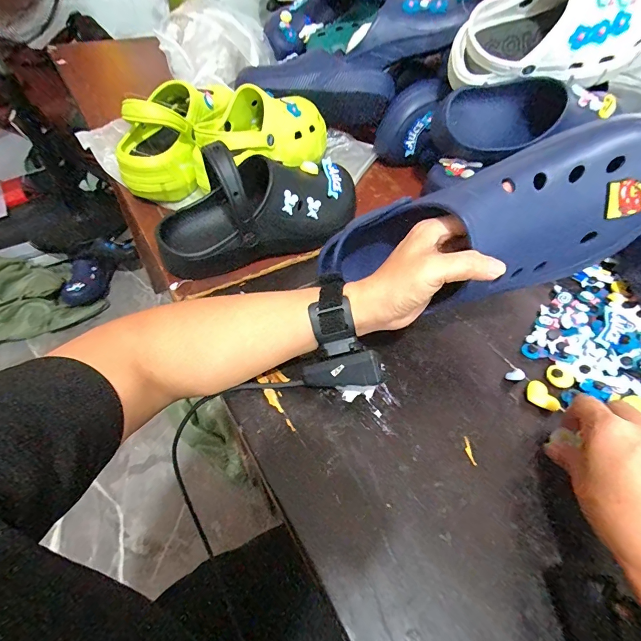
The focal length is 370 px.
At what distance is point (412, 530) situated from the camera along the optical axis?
0.945 feet

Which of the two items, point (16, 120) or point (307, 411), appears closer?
point (307, 411)

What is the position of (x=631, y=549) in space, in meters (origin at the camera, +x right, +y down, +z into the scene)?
(0.180, 0.133, 0.215)

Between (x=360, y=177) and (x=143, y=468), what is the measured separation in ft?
3.445

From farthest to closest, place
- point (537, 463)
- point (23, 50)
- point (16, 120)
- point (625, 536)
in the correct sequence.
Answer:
point (16, 120) → point (23, 50) → point (537, 463) → point (625, 536)

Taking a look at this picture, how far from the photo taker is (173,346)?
12.57 inches

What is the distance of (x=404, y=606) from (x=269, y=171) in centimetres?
42.4

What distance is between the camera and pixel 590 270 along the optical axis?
1.584 feet

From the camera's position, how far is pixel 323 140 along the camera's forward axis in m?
0.609

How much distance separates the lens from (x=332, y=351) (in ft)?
1.096

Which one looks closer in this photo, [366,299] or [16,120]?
[366,299]

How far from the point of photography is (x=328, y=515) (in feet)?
0.961

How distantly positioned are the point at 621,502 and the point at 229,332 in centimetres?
29.7

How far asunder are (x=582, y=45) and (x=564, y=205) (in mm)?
322

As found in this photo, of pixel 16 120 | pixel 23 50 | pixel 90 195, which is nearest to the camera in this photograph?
pixel 23 50

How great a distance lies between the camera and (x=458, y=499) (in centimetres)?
30.4

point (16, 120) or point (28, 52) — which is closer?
point (28, 52)

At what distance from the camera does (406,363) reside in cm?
38.4

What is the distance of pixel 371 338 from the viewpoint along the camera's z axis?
1.285 ft

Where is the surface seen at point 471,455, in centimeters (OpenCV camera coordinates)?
(13.4, 11.9, 32.7)

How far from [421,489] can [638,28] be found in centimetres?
59.3

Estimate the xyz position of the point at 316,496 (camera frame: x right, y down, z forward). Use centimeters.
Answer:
(-0.3, 14.2, 30.0)

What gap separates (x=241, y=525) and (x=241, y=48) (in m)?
1.157
